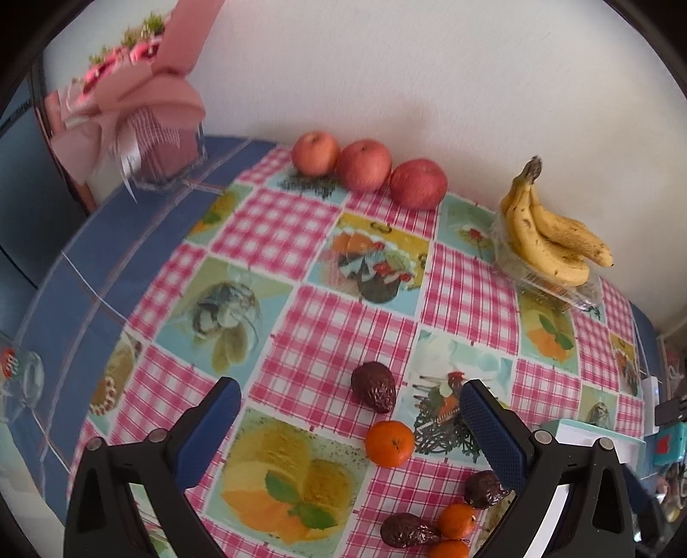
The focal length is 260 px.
- Is the camera more than 20 cm away from the surface at 281,190? Write 1 for yes and 0 for no.
- 1
- distance from camera to the surface at 189,292?
- 24 cm
- Distance of the surface at 461,213 from the lens?
- 35 cm
